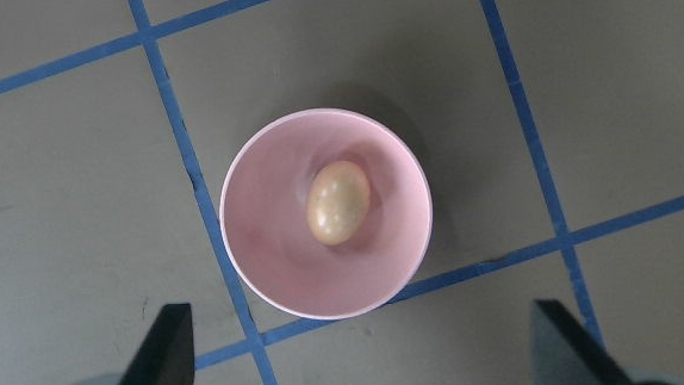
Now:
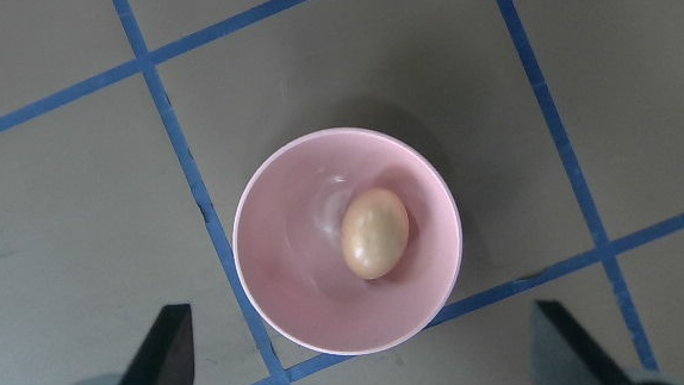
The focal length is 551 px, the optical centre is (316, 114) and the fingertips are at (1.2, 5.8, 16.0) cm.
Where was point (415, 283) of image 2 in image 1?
[382, 254]
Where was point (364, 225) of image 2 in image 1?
[328, 195]
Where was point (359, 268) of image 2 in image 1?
[322, 236]
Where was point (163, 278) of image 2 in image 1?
[151, 240]
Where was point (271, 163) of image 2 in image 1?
[259, 138]
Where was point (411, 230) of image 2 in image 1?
[372, 201]
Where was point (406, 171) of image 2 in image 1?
[377, 147]
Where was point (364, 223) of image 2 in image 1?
[328, 193]
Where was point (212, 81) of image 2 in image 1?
[209, 58]
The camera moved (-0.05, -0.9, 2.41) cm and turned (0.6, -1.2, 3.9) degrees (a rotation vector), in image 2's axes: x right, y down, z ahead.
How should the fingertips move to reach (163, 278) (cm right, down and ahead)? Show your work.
In image 1: (151, 240)
Lens distortion: small
With the camera's turn undone = (151, 240) rotated by (-0.6, 1.2, -3.9) degrees = (172, 256)
Parallax in y = 256 - 278 = -22 px
Pixels from centre = 256 - 114 = 142 px
Depth = (focal length * move down - pixels from centre * move ahead) / parallax = (551 * (-0.9) - 142 * 2.41) / (-22) = (-495.9 - 342.22) / (-22) = -838.12 / (-22) = 38.1 cm
Right of the camera = (x - centre x) * depth / focal length = (163 - 316) * 38.1 / 551 = -10.6 cm
Down from the camera = (y - centre y) * depth / focal length = (278 - 114) * 38.1 / 551 = 11.3 cm
Offset = (right, down, depth) - fingertips = (-10.6, 11.3, 38.1) - (1.2, 5.8, 16.0) = (-11.8, 5.5, 22.1) cm
Between the fingers? no
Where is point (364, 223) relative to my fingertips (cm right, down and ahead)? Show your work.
In image 1: (328, 193)
Lens distortion: too large to triangulate
Estimated depth: about 34.6 cm
Right of the camera = (x - centre x) * depth / focal length = (364 - 316) * 34.6 / 551 = 3.0 cm
Down from the camera = (y - centre y) * depth / focal length = (223 - 114) * 34.6 / 551 = 6.8 cm
Offset = (right, down, depth) - fingertips = (3.0, 6.8, 34.6) - (1.2, 5.8, 16.0) = (1.8, 1.0, 18.6) cm
Between the fingers? no
